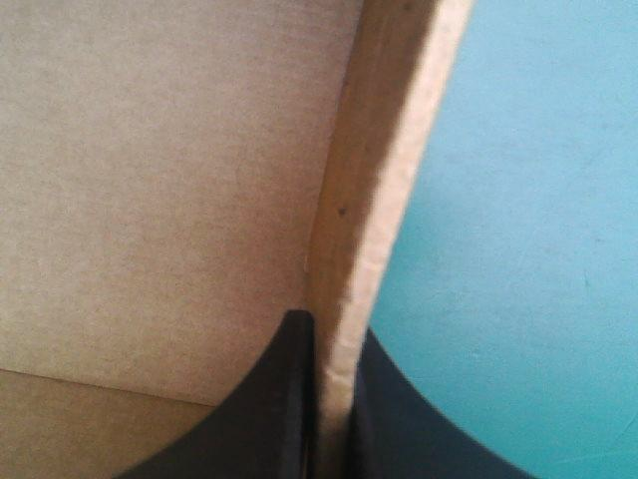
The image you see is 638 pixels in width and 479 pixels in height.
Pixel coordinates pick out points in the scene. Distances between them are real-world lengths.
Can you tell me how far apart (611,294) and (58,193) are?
201 millimetres

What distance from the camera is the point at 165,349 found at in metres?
0.190

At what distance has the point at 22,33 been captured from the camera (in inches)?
6.40

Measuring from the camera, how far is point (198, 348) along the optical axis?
7.46 inches

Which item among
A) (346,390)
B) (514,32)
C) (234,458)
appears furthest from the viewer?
(514,32)

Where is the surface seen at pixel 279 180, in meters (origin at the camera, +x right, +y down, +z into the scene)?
(-0.014, -0.013, 0.177)

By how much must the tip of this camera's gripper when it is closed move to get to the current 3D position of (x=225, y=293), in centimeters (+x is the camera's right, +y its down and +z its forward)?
(-3.6, -0.3, 6.3)

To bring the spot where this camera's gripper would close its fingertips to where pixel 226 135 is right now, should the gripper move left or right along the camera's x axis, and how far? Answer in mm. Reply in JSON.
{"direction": "left", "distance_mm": 33}

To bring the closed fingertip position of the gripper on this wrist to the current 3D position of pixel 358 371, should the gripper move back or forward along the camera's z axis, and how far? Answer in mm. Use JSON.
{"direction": "back", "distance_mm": 33}

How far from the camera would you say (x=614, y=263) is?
0.175 meters

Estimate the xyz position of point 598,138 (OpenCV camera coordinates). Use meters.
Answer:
(0.094, -0.026, 0.167)

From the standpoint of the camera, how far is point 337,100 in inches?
6.77

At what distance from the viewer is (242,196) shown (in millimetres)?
178

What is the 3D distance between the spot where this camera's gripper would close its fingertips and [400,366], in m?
0.075

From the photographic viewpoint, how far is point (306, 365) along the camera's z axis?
3.67 inches

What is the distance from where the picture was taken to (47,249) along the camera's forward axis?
181 millimetres

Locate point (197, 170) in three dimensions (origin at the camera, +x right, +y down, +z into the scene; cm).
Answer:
(-4.3, -1.6, 17.5)

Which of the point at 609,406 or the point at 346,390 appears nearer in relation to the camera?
the point at 346,390

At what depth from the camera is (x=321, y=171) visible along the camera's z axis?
177mm

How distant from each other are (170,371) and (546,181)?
0.508 feet

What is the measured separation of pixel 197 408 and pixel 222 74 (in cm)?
12.5

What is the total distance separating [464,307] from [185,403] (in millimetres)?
112

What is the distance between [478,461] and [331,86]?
0.435 ft

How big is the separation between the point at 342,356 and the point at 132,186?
0.120 metres

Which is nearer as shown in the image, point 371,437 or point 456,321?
point 371,437

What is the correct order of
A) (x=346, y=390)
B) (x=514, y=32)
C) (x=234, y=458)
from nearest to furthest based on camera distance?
(x=234, y=458) < (x=346, y=390) < (x=514, y=32)
